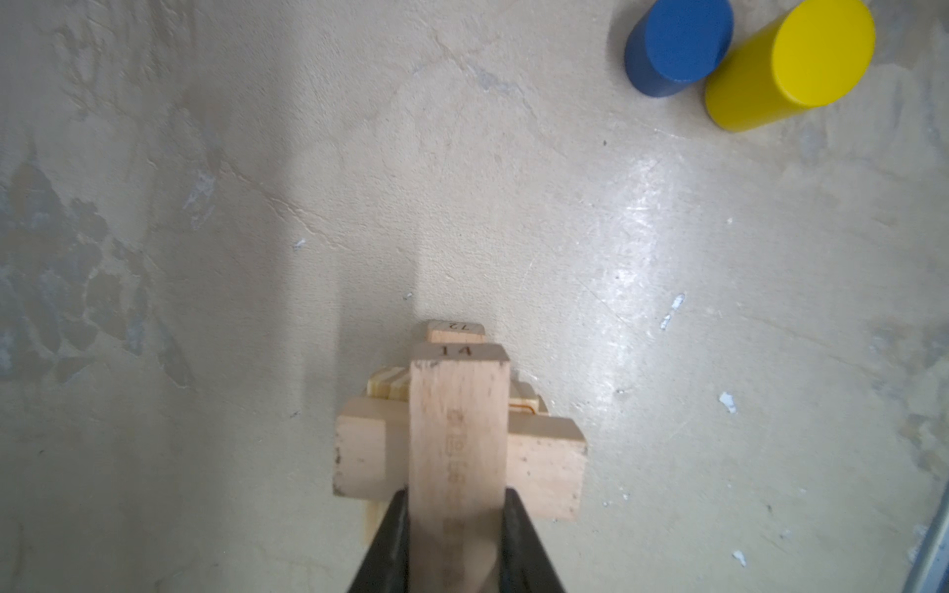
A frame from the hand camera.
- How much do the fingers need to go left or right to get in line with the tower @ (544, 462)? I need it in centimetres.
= 2.7 right
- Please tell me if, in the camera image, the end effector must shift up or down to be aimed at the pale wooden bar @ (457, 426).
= up
